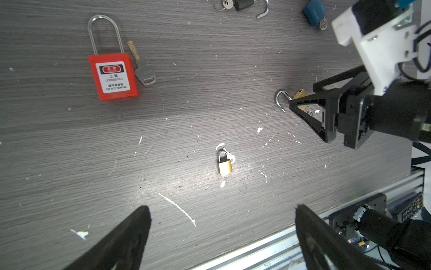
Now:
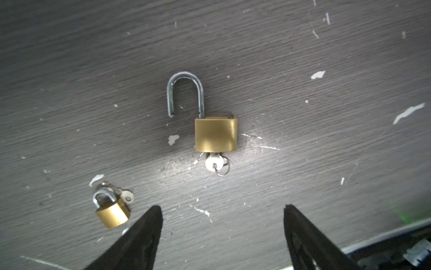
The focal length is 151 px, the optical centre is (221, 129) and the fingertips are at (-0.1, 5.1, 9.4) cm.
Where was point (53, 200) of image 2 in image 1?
[194, 155]
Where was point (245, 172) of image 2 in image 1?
[286, 154]
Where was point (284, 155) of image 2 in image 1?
[302, 147]
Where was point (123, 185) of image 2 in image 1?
[231, 151]
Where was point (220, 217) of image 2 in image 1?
[271, 180]
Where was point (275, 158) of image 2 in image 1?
[299, 148]
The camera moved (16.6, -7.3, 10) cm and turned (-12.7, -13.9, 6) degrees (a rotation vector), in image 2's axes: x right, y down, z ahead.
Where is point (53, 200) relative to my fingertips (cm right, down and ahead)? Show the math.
In image 1: (194, 155)
Lens distortion: small
With the camera's turn undone = (194, 155) rotated by (12.7, 13.9, -6) degrees = (232, 122)
Disparity in x = 232 - 53 = 179 px
Pixels from centre = 232 - 221 = 11 px
Depth = (focal length × move right - pixels from centre × move ahead) / disparity = (151 × 16.6 - 11 × 10) / 179 = (2506.6 - 110) / 179 = 2396.6 / 179 = 13.4 cm
Right of the camera ≈ -14.9 cm
Down from the camera ≈ 6.0 cm
From the fingertips = (right, down, depth) - fingertips = (-14.9, 6.0, 13.4) - (-0.1, 5.1, 9.4) = (-14.8, 0.9, 4.0) cm
Between the fingers? no
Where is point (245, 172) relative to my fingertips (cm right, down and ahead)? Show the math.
In image 1: (286, 154)
Lens distortion: small
With the camera's turn undone = (286, 154) rotated by (12.7, 13.9, -6) degrees = (336, 111)
Disparity in x = 336 - 245 = 91 px
Pixels from centre = 336 - 221 = 115 px
Depth = (focal length × move right - pixels from centre × move ahead) / disparity = (151 × 16.6 - 115 × 10) / 91 = (2506.6 - 1150) / 91 = 1356.6 / 91 = 14.9 cm
Right of the camera ≈ 2.4 cm
Down from the camera ≈ 4.0 cm
From the fingertips = (right, down, depth) - fingertips = (2.4, 4.0, 14.9) - (-0.1, 5.1, 9.4) = (2.5, -1.1, 5.5) cm
Between the fingers? no
